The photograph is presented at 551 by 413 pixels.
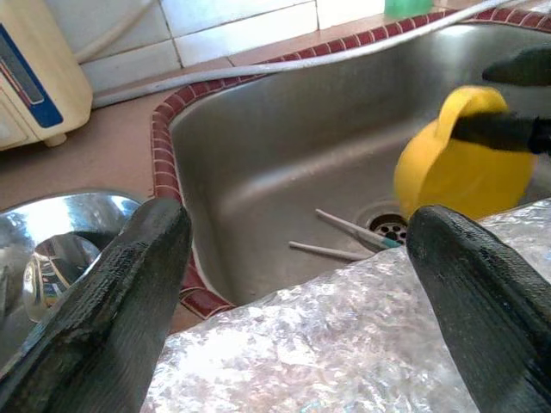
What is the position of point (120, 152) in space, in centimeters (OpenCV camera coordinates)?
(-13.7, -4.7, 29.7)

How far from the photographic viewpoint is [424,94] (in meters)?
0.47

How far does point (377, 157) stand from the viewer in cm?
47.9

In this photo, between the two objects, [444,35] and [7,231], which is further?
[444,35]

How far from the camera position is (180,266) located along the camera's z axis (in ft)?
0.30

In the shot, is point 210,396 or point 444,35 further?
point 444,35

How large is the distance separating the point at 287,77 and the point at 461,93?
0.21 meters

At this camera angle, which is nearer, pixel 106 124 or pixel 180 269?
pixel 180 269

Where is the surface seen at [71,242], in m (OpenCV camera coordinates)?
(-0.118, 0.020, 0.196)

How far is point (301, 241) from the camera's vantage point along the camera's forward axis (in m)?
0.39

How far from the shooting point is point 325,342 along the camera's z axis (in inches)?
4.38

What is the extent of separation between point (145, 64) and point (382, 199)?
1.116 feet

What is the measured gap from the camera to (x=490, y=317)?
6.6 cm

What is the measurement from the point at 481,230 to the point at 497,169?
0.23 m

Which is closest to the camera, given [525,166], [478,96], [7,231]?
[7,231]

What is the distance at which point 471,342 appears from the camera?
7.3 centimetres

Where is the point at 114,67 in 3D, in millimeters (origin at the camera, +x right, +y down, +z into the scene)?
(-201, -171, 420)

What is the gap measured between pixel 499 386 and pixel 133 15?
470 millimetres

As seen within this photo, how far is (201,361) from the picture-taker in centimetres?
11.3

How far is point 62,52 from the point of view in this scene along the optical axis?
30.6 centimetres

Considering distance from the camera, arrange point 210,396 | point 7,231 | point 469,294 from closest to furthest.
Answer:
point 469,294
point 210,396
point 7,231

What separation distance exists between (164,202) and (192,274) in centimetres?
9.8

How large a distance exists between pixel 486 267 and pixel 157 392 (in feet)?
0.33
